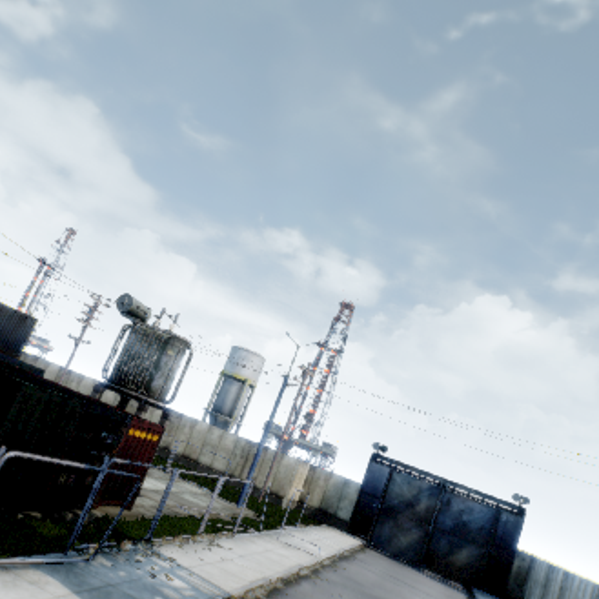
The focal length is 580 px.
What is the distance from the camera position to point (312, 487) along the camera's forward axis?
4397cm

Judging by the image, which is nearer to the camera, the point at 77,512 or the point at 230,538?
the point at 77,512

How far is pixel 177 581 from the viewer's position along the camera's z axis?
13703 mm

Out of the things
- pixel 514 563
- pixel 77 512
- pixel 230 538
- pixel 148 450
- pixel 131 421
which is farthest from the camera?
pixel 514 563

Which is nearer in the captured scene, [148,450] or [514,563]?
[148,450]

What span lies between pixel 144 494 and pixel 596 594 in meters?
18.5

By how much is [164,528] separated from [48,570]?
8.18 metres

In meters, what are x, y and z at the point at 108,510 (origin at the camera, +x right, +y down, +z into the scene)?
(-6.17, 6.80, 18.38)

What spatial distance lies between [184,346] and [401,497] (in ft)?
83.3

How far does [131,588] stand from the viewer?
1191 cm

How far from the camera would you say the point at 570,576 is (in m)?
27.7

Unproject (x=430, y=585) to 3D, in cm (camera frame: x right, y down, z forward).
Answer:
(740, 1639, 3336)

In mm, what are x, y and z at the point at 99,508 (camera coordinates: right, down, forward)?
(-6376, 6650, 18125)

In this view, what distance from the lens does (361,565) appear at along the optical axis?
3035 centimetres

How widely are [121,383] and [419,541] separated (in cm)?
2767

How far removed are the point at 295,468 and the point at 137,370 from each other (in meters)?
21.1

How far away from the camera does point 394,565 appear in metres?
36.1

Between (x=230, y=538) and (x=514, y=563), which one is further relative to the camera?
(x=514, y=563)

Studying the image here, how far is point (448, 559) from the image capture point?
40.4 metres

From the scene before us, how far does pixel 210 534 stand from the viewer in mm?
20157

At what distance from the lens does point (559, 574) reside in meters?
30.0

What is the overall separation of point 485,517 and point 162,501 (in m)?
31.5

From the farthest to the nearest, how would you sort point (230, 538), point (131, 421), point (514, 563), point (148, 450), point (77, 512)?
point (514, 563)
point (230, 538)
point (148, 450)
point (131, 421)
point (77, 512)
